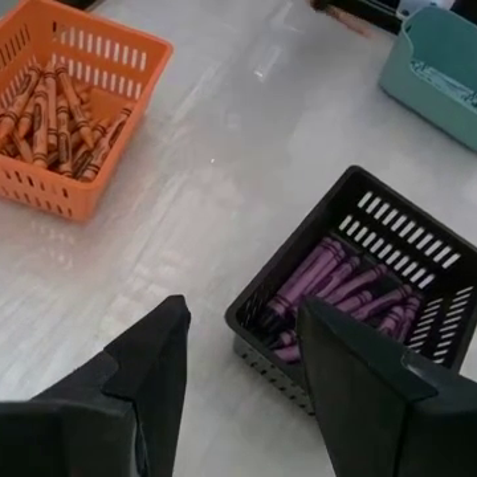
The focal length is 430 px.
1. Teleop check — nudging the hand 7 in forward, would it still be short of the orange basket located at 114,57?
yes
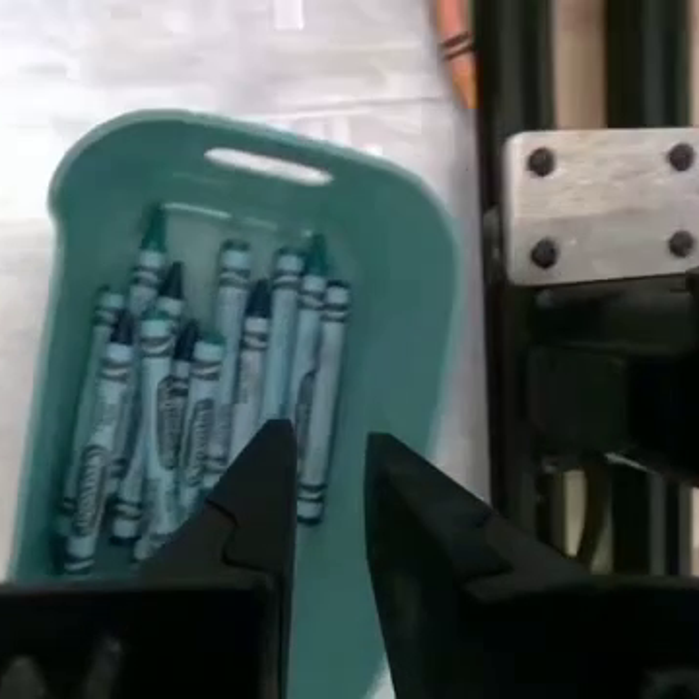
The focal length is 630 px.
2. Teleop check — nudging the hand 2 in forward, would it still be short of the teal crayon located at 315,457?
yes
